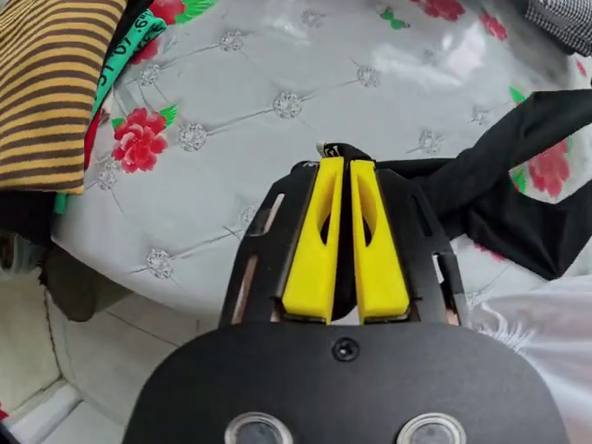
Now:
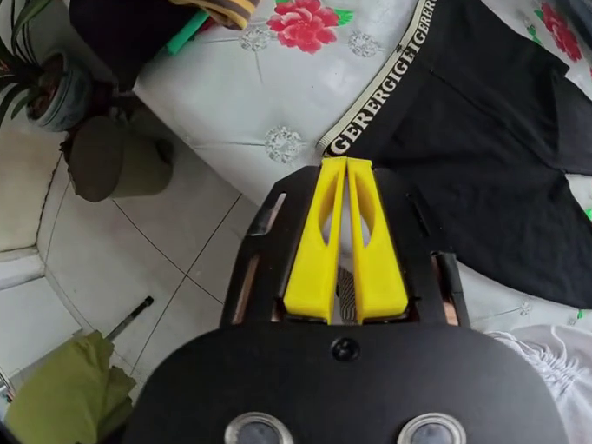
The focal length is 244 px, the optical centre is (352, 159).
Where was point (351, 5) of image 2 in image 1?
[173, 98]
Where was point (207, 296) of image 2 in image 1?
hidden
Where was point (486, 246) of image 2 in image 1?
hidden
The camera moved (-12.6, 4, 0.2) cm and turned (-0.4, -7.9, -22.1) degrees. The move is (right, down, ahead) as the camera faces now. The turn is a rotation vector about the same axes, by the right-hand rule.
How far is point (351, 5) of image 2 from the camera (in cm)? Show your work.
In image 1: (173, 98)
Lens distortion: too large to triangulate
Depth ≈ 24.6 cm
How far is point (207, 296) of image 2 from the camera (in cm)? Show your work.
In image 1: hidden, so can't triangulate
Depth ≈ 83.5 cm
